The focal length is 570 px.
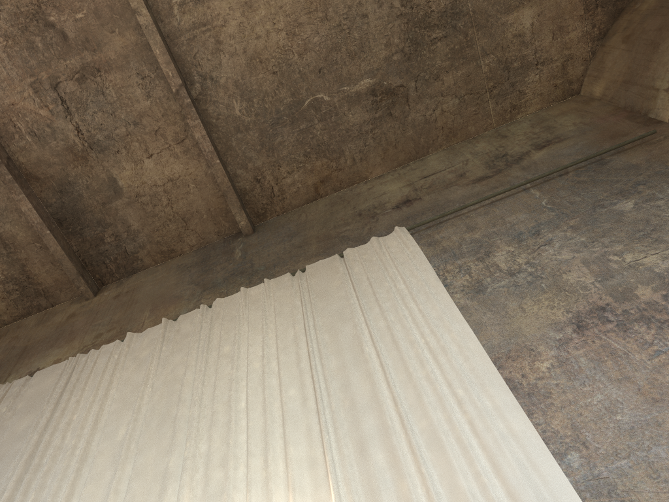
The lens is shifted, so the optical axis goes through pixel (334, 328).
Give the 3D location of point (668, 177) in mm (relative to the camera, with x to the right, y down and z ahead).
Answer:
(3985, -1802, 6847)

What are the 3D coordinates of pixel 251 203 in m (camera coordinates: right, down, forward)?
(-1.50, -2.28, 10.45)

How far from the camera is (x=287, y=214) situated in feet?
34.7

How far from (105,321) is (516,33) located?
8.32 m

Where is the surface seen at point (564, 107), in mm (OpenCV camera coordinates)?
(3980, -3820, 9922)

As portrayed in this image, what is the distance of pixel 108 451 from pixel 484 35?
8562 mm

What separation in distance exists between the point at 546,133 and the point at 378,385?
6.18 metres

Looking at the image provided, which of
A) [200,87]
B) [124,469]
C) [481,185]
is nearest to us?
[124,469]

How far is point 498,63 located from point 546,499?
8.30 meters

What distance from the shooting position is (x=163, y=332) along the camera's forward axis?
7900mm

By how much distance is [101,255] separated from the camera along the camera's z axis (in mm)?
10597

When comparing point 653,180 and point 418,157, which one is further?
point 418,157

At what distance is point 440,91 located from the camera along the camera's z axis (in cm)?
986

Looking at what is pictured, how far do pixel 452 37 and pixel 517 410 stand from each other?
7.36m

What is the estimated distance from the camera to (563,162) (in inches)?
323

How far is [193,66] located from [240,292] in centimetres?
399

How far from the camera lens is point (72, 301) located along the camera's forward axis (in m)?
10.9

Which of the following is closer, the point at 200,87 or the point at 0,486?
the point at 0,486

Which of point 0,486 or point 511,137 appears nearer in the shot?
point 0,486

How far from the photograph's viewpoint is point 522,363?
5.16 metres

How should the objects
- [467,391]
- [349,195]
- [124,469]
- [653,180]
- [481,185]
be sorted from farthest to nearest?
[349,195]
[481,185]
[653,180]
[124,469]
[467,391]

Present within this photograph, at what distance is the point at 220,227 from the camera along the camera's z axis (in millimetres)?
10609

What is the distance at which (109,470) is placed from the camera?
19.1 ft
